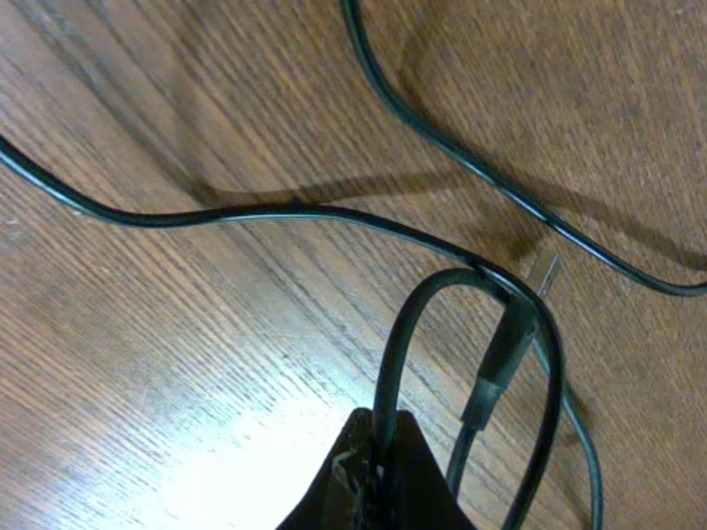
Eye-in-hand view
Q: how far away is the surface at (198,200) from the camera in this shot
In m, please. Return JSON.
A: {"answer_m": 0.121}
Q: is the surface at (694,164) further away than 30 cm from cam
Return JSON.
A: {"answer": false}
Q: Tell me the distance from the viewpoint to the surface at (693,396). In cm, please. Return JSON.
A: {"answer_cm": 16.4}
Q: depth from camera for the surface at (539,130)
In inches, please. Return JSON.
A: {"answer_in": 4.7}
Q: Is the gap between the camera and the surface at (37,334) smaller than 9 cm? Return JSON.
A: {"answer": false}
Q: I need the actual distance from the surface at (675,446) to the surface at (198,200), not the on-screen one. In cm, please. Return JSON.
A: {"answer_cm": 19.2}
